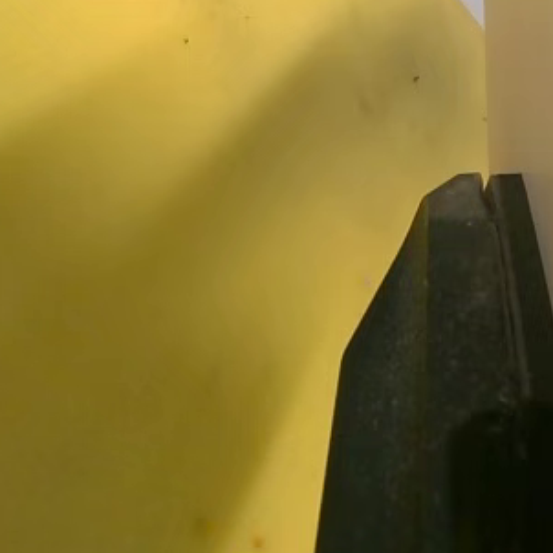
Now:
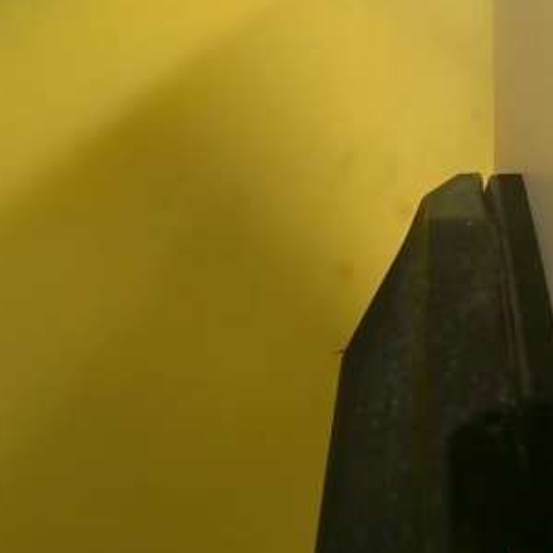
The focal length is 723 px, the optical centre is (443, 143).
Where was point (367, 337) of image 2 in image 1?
on the gripper
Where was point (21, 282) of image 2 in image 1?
out of view
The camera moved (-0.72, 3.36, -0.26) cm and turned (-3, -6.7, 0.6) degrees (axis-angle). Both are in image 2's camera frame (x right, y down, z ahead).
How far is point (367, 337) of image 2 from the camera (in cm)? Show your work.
Same point in image 1: it moves with the camera, so can't triangulate
Depth by eye ≈ 6.7 cm
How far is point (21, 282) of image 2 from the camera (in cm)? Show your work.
Same point in image 1: out of view, so can't triangulate
Depth by eye ≈ 9.7 cm
